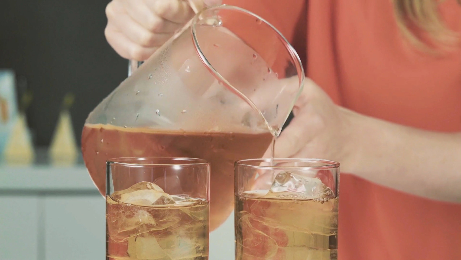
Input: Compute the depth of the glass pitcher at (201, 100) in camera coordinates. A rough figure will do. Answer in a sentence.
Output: The range from the camera to the glass pitcher at (201, 100) is 0.67m.
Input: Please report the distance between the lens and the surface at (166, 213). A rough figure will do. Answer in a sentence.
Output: Seen from the camera, the surface at (166, 213) lies at a depth of 0.60m.
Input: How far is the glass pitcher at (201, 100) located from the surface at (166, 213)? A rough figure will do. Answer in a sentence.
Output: A straight line from the glass pitcher at (201, 100) to the surface at (166, 213) would be 0.12m long.
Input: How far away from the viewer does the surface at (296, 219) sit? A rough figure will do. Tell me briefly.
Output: Measured from the camera, the surface at (296, 219) is 0.61m away.
